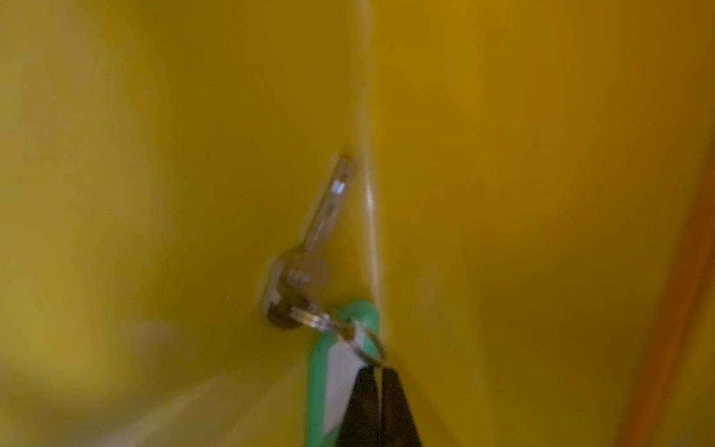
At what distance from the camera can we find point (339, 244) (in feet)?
0.38

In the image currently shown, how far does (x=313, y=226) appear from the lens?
10.8cm

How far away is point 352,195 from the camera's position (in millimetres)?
112

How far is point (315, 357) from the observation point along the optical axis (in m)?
0.12

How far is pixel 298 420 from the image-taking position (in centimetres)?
11.9

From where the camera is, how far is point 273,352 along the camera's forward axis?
11.1 cm

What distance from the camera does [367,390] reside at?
0.10 metres

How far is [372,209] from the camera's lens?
118 mm
